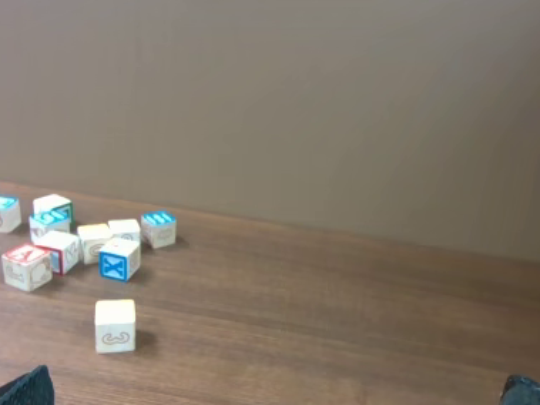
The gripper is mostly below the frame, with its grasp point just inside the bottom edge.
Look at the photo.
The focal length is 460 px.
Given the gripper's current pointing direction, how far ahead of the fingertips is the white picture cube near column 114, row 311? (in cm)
23.3
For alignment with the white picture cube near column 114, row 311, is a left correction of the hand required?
Yes.
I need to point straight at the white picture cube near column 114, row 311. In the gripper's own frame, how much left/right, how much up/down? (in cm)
13.0 to the left, 14.3 down
